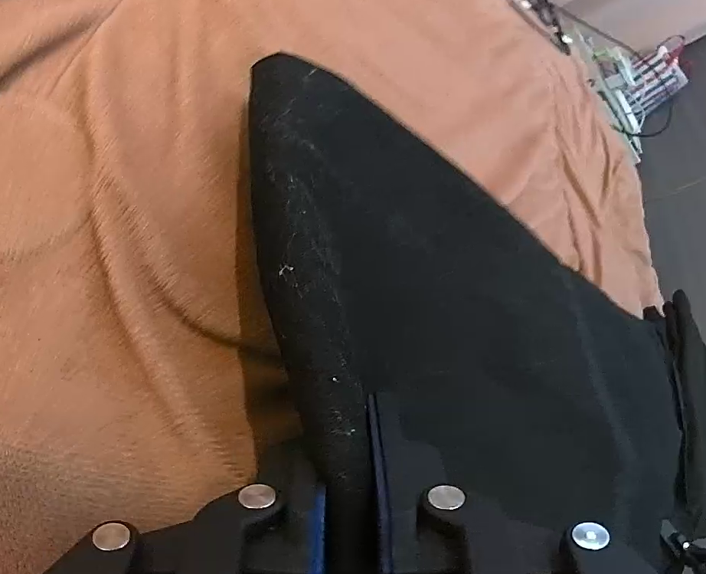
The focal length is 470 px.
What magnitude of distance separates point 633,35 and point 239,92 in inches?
71.96

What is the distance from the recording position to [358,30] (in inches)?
9.54

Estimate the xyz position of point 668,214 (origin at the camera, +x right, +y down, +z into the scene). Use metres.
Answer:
(1.147, -0.259, 1.415)

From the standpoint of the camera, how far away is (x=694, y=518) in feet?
1.357

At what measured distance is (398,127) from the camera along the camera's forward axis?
199mm

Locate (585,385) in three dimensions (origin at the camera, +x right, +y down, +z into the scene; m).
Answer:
(0.131, 0.055, 0.238)

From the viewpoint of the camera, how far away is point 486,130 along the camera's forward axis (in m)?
0.323

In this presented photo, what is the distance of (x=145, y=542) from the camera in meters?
0.067

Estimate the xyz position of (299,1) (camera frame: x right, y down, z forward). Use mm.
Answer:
(-27, -145, 208)

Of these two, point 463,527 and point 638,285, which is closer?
point 463,527

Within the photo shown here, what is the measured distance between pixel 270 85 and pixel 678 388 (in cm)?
54.5

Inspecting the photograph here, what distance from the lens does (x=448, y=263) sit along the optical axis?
7.61 inches

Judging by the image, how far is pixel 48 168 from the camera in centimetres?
10.5

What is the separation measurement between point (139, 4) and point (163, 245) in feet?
0.320

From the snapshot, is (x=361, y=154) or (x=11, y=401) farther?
(x=361, y=154)

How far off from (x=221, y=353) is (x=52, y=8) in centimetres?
12.7

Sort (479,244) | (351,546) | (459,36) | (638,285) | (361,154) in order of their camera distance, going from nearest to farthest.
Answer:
(351,546) < (361,154) < (479,244) < (459,36) < (638,285)

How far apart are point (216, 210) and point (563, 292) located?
0.671 feet

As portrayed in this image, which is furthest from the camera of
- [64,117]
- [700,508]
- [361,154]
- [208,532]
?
[700,508]

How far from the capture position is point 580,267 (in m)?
0.399

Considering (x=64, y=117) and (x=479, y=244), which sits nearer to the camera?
(x=64, y=117)

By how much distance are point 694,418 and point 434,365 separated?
493mm

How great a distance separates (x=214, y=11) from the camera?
0.539ft
